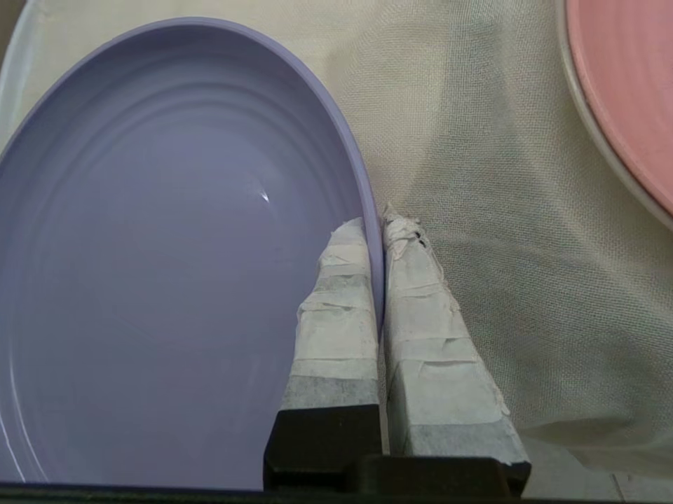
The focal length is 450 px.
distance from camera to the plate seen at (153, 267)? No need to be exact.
18 cm

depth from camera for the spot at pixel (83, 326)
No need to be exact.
19 cm

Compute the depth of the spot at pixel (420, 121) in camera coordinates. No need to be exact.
17 cm

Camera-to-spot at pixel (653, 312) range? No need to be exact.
13 cm

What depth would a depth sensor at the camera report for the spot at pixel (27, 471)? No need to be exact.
18 cm

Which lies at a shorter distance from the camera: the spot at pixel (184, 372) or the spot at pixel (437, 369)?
the spot at pixel (437, 369)

